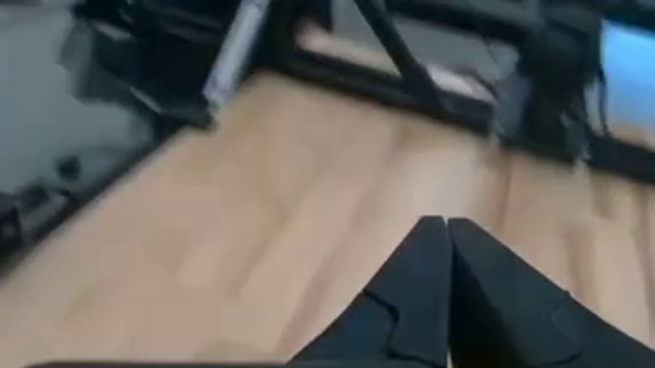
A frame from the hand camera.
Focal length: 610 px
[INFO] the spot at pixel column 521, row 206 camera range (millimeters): 621
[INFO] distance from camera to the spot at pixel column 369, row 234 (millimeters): 547
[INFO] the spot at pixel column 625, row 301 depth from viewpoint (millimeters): 522
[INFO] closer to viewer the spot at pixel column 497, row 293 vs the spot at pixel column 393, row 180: spot at pixel column 497, row 293
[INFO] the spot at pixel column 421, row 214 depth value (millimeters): 586
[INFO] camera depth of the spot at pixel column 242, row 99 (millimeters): 723
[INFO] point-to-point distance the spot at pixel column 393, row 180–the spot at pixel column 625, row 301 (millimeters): 245
